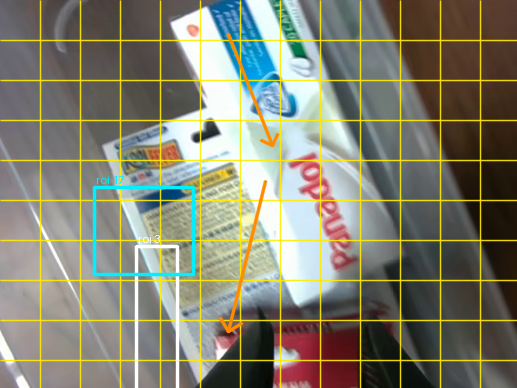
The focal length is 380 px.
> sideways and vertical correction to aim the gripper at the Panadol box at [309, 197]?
Left by 0.1 inches, up by 0.5 inches
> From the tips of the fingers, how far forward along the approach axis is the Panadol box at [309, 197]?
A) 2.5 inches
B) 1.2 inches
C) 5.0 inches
A
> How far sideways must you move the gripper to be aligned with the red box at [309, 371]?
Left by 0.1 inches
